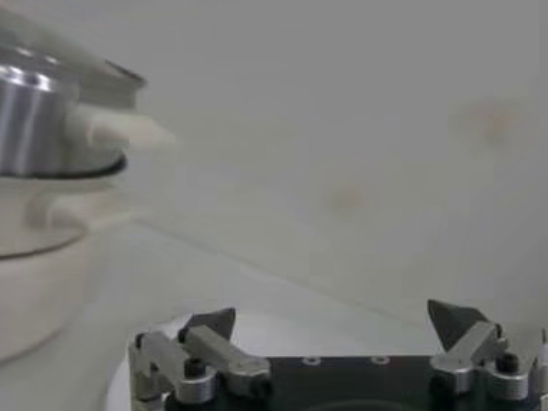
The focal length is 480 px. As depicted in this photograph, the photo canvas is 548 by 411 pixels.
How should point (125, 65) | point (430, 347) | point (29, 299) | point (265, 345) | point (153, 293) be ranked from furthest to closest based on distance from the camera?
point (125, 65) > point (430, 347) > point (153, 293) > point (265, 345) > point (29, 299)

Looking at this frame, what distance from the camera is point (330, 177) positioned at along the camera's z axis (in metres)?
0.683

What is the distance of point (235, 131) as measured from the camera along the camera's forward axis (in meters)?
0.690

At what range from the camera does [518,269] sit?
67.4cm

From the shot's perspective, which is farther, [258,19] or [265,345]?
[258,19]

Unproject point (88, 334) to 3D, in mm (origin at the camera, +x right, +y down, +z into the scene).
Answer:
(-160, 112, 425)

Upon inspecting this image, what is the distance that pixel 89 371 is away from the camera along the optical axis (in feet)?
1.251

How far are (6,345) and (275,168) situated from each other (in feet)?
1.377

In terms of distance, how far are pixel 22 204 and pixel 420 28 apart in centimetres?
54.5

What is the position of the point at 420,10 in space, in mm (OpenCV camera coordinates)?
(202, -267, 632)

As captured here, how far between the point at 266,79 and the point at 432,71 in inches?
9.16

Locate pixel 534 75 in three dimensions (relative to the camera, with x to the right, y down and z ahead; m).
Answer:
(0.363, -0.181, 0.628)

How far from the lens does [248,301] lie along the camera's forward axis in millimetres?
592

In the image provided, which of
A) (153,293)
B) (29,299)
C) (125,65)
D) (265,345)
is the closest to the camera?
(29,299)

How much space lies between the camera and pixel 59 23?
70.4cm

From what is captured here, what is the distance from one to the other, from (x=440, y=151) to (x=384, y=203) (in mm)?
109

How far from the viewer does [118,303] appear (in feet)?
1.608

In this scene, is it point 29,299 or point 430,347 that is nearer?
point 29,299

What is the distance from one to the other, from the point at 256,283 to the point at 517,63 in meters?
0.471

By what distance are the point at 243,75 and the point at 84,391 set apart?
46.6 centimetres

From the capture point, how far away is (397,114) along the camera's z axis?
65.8 centimetres

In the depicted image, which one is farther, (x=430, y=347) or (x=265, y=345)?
(x=430, y=347)

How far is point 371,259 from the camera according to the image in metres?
0.694
